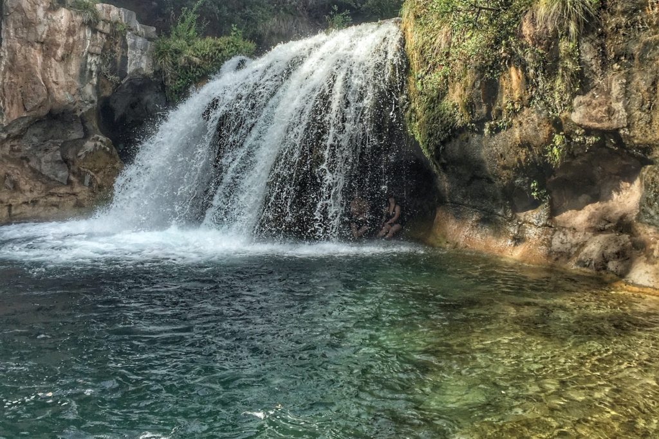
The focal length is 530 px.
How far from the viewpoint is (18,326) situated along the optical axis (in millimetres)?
5379

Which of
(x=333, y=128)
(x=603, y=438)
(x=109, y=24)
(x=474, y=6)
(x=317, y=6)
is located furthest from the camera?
(x=317, y=6)

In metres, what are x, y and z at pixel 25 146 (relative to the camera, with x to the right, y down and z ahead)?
(-7.06, -1.70, 12.35)

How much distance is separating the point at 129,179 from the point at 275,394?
1025 cm

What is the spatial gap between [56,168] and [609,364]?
12350 mm

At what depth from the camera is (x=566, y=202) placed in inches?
328

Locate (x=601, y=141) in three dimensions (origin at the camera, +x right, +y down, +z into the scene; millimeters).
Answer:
(3802, -1089, 7441)

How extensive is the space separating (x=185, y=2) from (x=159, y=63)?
4725 mm

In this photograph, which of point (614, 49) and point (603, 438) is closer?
point (603, 438)

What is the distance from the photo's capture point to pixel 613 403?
377 cm

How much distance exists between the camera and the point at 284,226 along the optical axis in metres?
10.4

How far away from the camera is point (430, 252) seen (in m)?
9.13

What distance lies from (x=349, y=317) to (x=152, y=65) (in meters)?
10.7

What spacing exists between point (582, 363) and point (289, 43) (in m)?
10.8

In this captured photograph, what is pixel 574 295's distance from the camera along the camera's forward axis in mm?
6336

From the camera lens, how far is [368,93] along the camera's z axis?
10078 mm

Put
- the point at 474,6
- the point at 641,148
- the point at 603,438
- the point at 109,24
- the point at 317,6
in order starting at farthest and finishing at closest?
the point at 317,6 → the point at 109,24 → the point at 474,6 → the point at 641,148 → the point at 603,438

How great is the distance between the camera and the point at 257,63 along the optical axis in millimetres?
13219

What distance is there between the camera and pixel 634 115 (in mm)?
6852

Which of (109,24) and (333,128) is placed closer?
(333,128)

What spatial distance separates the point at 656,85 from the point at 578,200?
213 cm

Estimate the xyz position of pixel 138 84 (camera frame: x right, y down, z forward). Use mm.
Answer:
(-4967, -3506, 13805)

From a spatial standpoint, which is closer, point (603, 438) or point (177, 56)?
point (603, 438)
